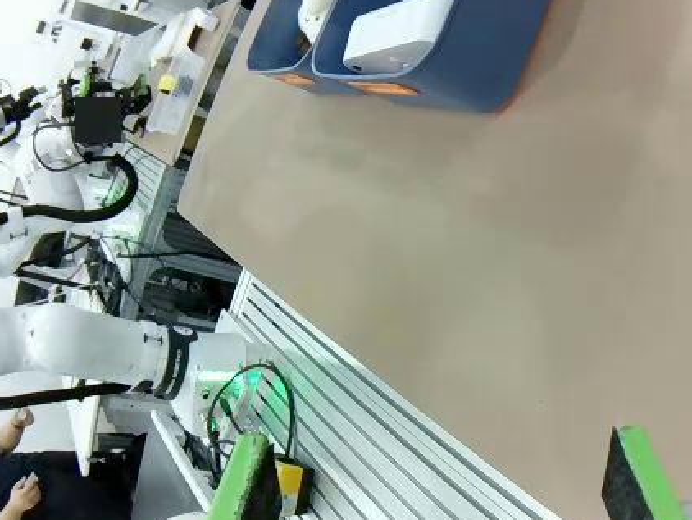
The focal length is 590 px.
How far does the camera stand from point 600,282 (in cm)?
34.9

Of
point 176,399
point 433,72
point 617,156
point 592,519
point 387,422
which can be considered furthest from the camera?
point 176,399

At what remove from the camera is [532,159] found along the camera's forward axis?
422mm

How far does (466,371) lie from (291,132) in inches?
18.01

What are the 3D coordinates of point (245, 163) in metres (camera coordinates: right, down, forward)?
(-0.153, -0.145, 0.884)

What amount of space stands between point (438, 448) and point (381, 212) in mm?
268

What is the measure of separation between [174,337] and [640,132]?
2.805ft

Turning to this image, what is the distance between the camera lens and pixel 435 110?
531 millimetres

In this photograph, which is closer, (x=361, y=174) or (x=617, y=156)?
(x=617, y=156)

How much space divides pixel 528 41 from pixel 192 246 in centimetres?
190.5

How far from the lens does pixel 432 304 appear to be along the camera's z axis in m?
0.475

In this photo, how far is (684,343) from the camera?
0.293 meters

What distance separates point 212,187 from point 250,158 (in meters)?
0.144

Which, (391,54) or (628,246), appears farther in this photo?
(391,54)

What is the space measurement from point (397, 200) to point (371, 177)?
0.056m

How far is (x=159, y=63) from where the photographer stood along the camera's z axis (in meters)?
2.320

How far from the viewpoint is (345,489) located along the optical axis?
74.3 centimetres

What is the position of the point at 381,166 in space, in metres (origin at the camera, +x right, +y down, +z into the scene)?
(0.034, -0.092, 0.582)

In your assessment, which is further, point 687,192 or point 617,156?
point 617,156

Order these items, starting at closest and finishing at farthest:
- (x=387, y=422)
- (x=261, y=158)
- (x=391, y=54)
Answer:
1. (x=391, y=54)
2. (x=387, y=422)
3. (x=261, y=158)

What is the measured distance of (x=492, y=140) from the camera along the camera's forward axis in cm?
46.1

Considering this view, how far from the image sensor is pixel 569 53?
1.358ft

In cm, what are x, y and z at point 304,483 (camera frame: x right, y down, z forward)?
(-6.5, 31.9, 81.9)
